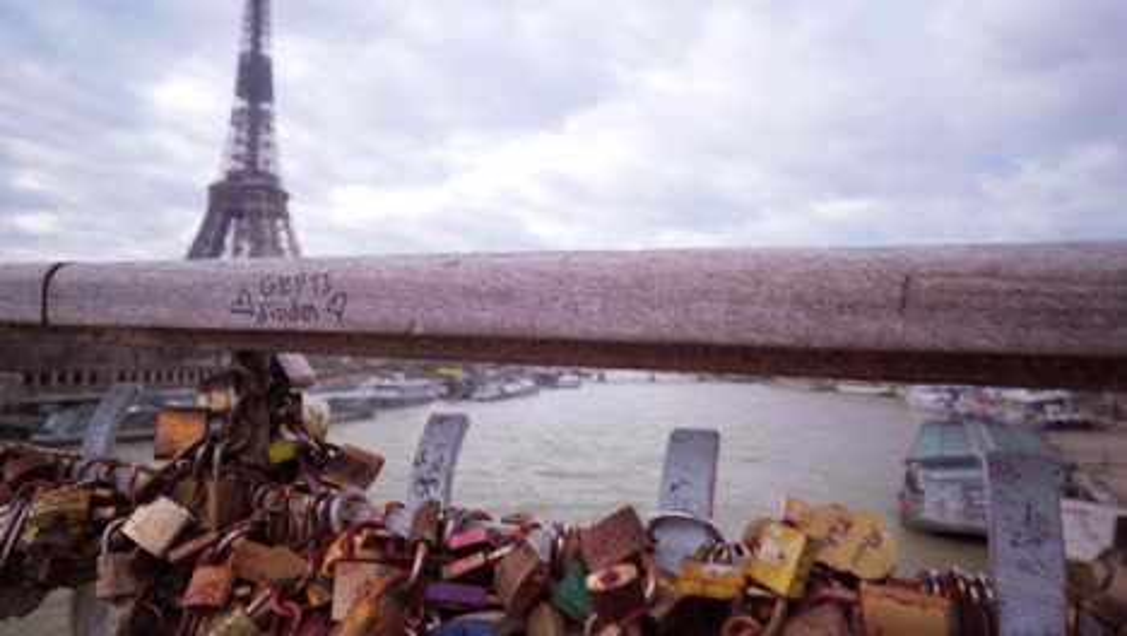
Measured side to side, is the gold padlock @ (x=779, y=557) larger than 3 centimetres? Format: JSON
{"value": true}
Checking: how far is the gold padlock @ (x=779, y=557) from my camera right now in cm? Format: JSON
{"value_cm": 58.4}
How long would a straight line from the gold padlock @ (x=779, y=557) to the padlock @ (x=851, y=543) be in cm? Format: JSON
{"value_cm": 5.2}
